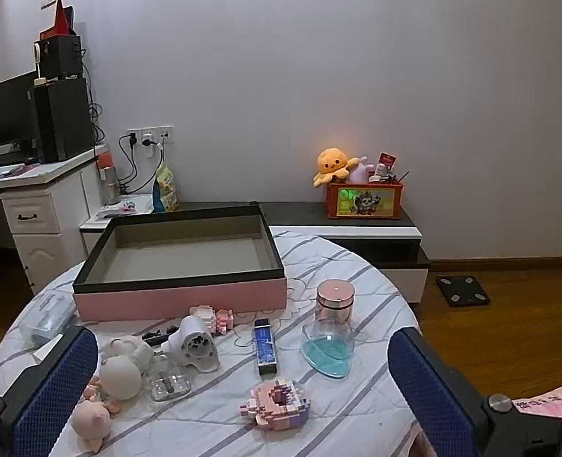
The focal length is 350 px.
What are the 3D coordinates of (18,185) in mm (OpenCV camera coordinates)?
(-1053, -180, 1118)

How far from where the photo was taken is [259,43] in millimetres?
1415

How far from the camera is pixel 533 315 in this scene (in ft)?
4.684

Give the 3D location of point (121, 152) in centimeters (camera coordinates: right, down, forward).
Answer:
(-79.5, -38.9, 160.3)

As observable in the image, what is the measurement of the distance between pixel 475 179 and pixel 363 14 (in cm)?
99.4

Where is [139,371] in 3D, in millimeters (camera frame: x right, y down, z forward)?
(-139, 145, 309)

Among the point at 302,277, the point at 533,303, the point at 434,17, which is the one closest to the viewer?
the point at 302,277

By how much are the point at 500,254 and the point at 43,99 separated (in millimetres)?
2518

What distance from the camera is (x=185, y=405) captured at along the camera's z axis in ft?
0.982

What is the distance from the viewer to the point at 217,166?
5.397 ft

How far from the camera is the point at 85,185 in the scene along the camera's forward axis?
1.407 m

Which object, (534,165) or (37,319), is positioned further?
(534,165)

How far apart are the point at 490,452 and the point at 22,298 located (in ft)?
6.836

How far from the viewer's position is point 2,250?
1887 millimetres

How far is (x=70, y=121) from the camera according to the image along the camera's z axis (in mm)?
1325

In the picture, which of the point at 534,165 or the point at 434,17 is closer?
the point at 434,17

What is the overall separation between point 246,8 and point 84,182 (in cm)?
108.7

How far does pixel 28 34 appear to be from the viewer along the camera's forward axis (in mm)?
1330

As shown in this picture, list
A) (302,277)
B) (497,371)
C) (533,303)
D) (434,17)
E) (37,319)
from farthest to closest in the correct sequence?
(533,303) > (434,17) > (497,371) > (302,277) > (37,319)

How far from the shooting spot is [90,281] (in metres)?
0.443

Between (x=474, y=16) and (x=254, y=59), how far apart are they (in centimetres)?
114.7

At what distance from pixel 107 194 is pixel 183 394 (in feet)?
4.925

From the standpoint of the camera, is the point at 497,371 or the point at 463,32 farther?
the point at 463,32
